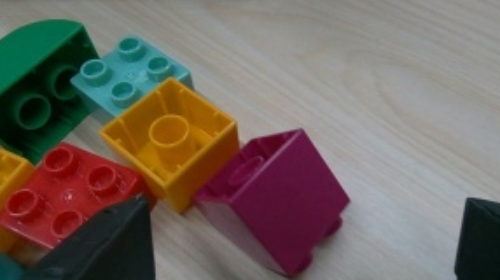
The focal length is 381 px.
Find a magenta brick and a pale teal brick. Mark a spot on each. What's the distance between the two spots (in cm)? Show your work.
Magenta brick: at (278, 199), depth: about 10.6 cm
Pale teal brick: at (132, 67), depth: about 14.1 cm
Gap in the image plane: about 7.3 cm
Depth gap = 14.1 - 10.6 = 3.5 cm
Distance = sqrt(gap in the image plane^2 + depth gap^2) = sqrt(7.3^2 + 3.5^2) = 8.1 cm
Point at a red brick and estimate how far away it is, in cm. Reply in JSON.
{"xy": [63, 195], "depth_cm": 11.3}
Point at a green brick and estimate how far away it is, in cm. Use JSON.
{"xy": [19, 78], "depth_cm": 12.2}
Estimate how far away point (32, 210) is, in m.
0.106
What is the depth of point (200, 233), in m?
0.128
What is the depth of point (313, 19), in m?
0.182
